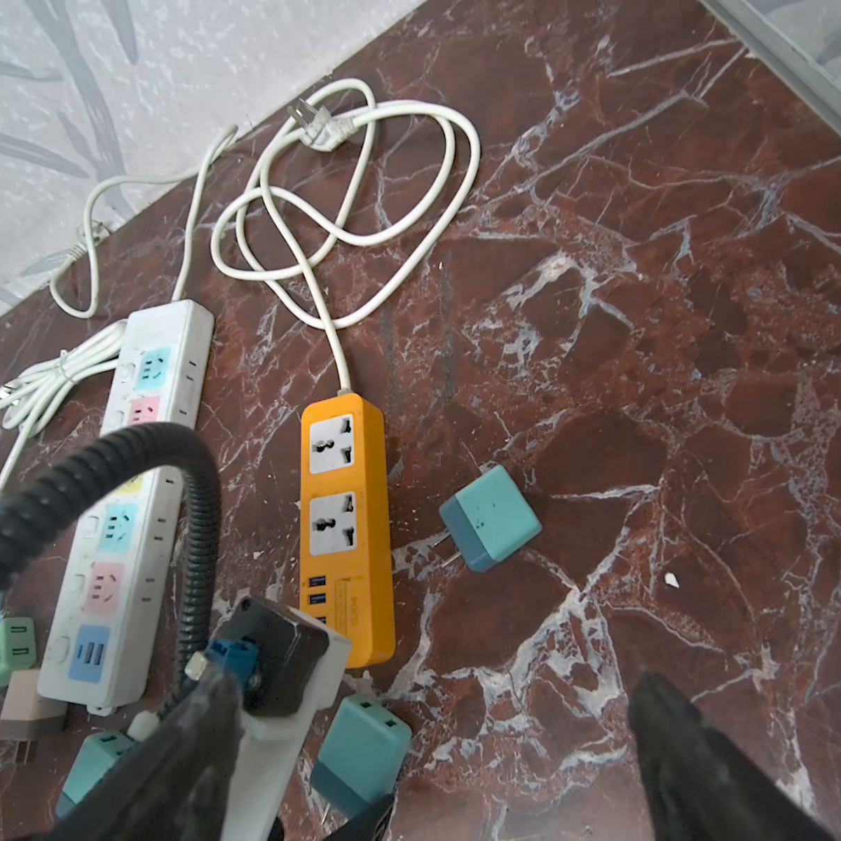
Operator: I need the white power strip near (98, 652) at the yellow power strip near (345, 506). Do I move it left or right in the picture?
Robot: right
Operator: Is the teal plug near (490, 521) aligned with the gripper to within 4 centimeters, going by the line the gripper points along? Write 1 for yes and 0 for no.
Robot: 0
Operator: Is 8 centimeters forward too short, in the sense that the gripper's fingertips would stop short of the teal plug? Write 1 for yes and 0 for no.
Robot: 1
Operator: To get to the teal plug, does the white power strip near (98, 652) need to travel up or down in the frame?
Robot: up
